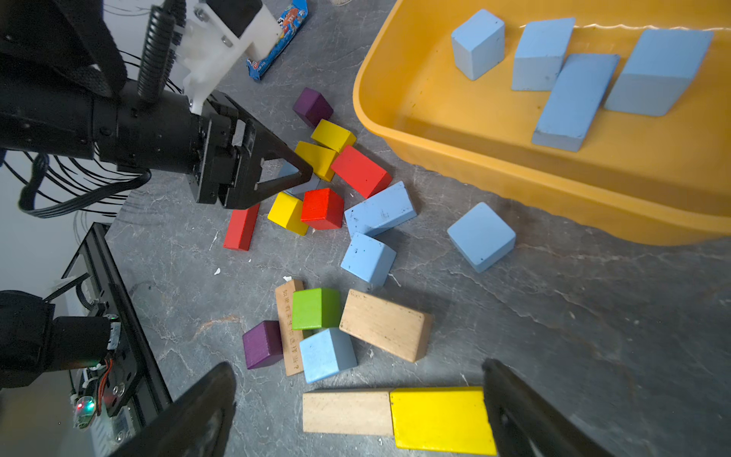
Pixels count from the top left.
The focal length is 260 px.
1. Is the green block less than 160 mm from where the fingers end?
Yep
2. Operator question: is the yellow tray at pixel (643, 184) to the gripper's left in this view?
Nope
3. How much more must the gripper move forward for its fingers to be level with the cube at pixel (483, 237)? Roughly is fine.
81 mm
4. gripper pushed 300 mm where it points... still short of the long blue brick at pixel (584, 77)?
Nope
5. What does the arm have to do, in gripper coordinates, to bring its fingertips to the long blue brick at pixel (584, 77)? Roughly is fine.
Right 151 mm, up 96 mm, forward 134 mm
